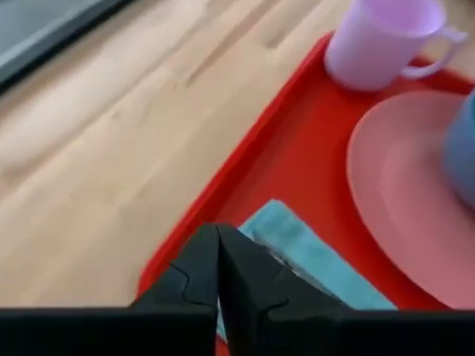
The left/right displacement of the teal napkin located at x=274, y=227 relative to the tool tip is 6.7 centimeters right.
The gripper's remaining advance to be level with the teal napkin located at x=274, y=227 is 18.1 centimeters.
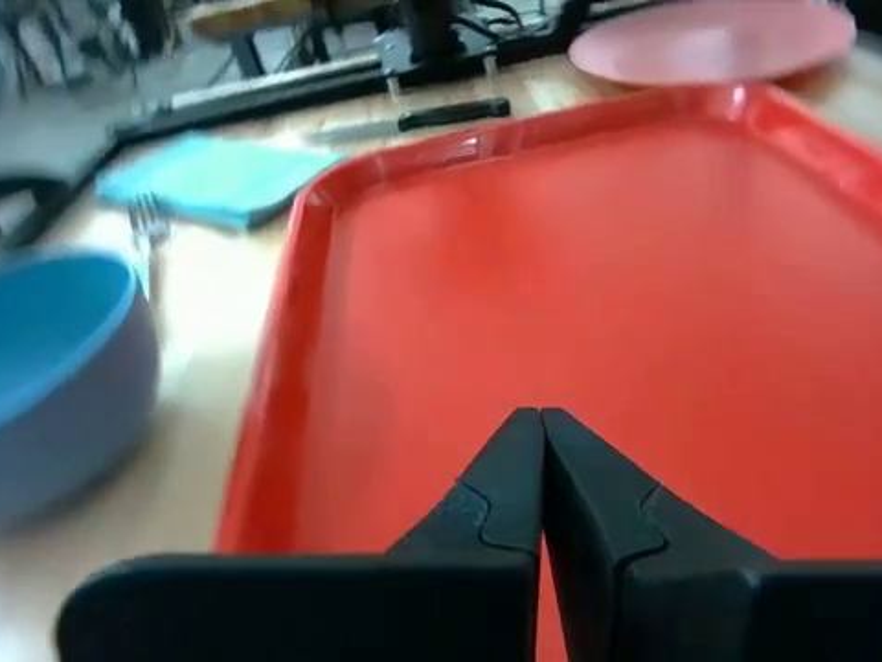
The left/right displacement of the blue bowl located at x=28, y=346 relative to the tool tip is 26.6 centimeters left.
The gripper's remaining advance to be level with the blue bowl located at x=28, y=346 is 20.6 centimeters.
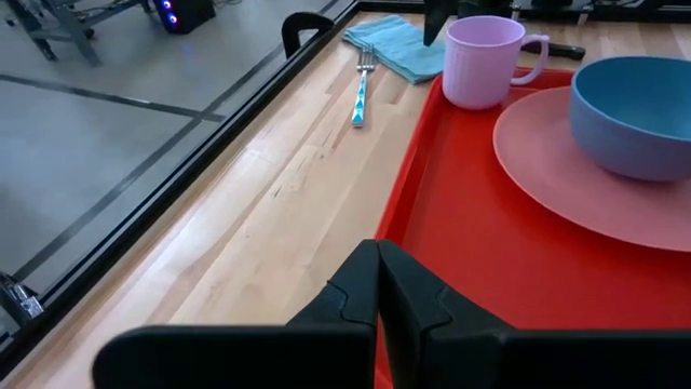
The left/right displacement of the pink mug located at x=478, y=75 relative to the tool tip is 14.3 centimeters right.
The gripper's remaining advance to be level with the pink mug located at x=478, y=75 is 34.1 centimeters.
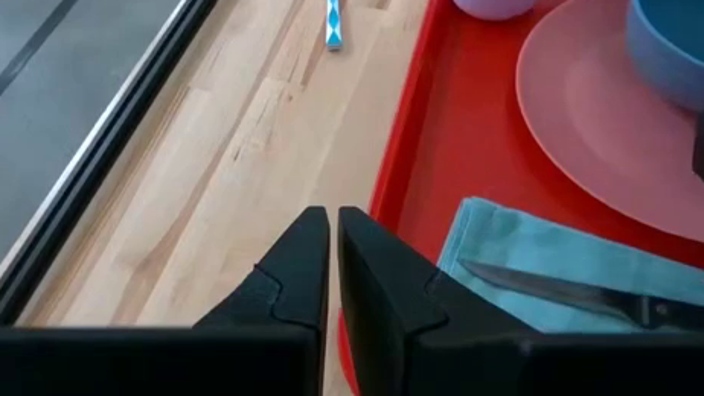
The left/right displacement of the black-handled knife located at x=649, y=311 relative to the tool tip is 21.3 centimeters right.
The gripper's remaining advance to be level with the red tray located at x=464, y=153 is 27.6 centimeters.
